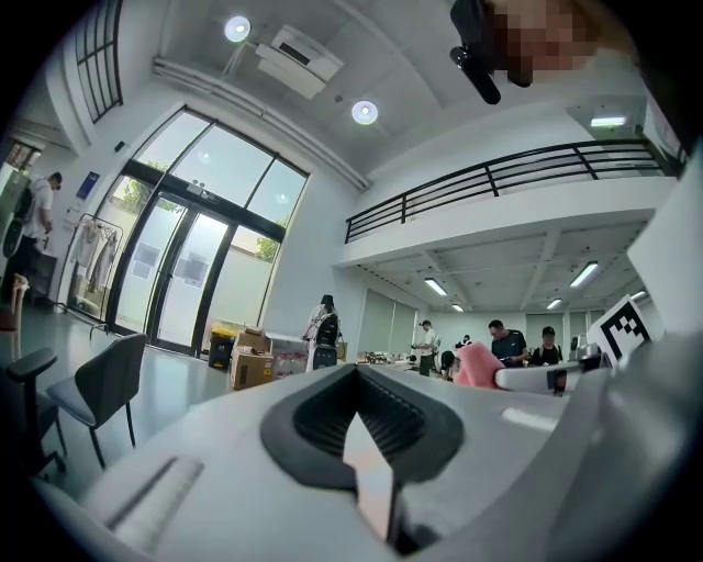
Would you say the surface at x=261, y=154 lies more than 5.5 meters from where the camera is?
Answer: No.
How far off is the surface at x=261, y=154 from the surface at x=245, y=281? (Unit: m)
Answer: 2.77 meters.
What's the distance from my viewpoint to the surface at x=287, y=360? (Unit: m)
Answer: 2.17 meters.
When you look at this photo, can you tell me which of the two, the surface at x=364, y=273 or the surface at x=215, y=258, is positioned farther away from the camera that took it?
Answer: The surface at x=364, y=273.
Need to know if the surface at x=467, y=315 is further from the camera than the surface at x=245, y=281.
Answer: Yes.
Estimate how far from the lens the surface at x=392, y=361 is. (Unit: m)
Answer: 4.52 meters.
